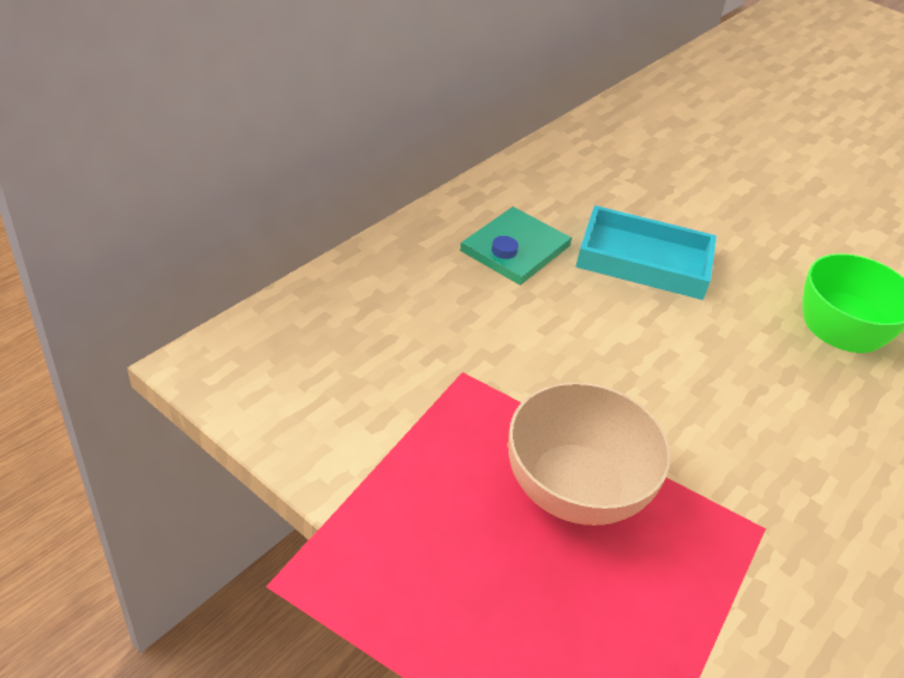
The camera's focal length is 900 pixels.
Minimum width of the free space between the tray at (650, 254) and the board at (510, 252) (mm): 13 mm
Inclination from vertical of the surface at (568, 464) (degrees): 90°
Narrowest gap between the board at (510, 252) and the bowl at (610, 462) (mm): 200 mm
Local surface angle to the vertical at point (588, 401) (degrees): 13°
